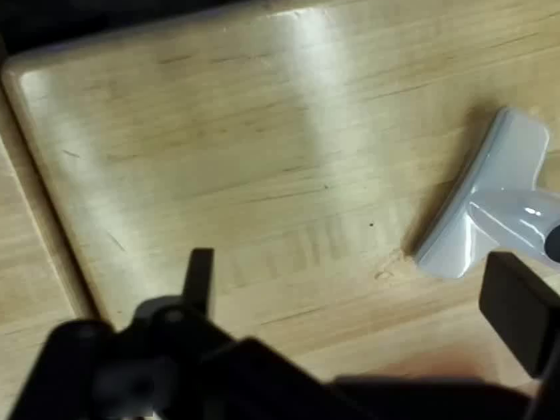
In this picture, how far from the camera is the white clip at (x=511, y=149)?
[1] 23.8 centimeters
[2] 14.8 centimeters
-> [1]
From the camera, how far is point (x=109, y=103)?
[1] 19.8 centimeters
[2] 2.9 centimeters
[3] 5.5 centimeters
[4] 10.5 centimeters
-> [1]
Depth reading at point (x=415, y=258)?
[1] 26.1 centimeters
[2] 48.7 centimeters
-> [1]
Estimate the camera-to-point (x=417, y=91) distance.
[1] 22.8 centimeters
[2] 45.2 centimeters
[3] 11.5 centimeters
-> [1]
